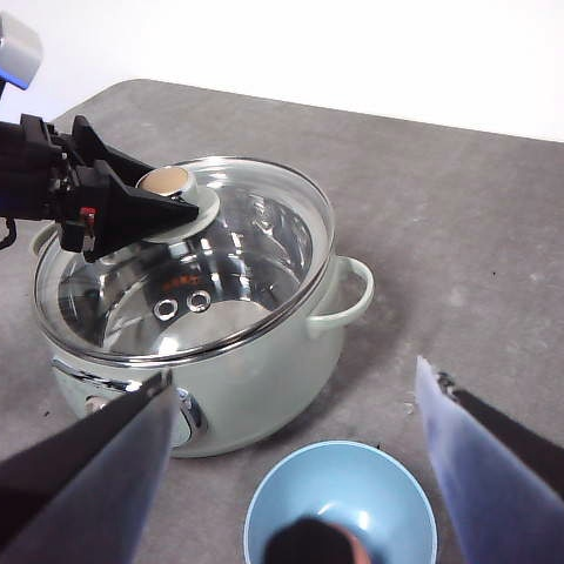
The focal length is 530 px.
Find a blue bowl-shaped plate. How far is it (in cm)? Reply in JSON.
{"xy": [344, 482], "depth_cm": 38.2}
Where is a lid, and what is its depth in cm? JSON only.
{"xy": [165, 299], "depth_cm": 51.7}
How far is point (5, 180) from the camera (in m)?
0.323
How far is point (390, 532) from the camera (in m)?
0.365
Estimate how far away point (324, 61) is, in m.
0.823
